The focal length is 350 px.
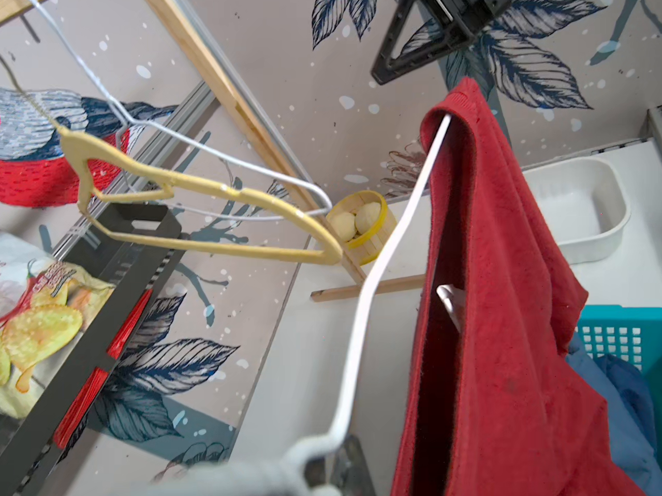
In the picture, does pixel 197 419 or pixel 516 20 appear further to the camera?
pixel 197 419

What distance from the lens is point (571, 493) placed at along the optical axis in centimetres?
25.0

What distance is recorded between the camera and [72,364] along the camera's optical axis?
1.186ft

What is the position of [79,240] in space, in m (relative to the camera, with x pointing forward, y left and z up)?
(0.480, 0.349, 0.009)

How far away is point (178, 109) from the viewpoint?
0.663m

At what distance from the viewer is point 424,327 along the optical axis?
14.0 cm

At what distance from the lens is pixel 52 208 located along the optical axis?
519mm

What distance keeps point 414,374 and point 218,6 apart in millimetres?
787

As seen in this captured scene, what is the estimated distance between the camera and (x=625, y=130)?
66.5cm

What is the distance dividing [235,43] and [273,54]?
82 mm

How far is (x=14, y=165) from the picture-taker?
48.9 centimetres

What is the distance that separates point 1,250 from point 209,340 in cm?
38.2

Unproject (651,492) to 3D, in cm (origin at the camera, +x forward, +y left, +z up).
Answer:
(28.4, -26.2, -18.8)

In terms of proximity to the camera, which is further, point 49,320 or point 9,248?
point 9,248

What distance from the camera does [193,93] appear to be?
0.704 meters

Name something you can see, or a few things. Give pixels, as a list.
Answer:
- white wire hanger (370,296)
- dark red t-shirt (504,382)

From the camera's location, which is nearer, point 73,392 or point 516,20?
point 73,392

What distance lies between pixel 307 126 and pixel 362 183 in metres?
0.198
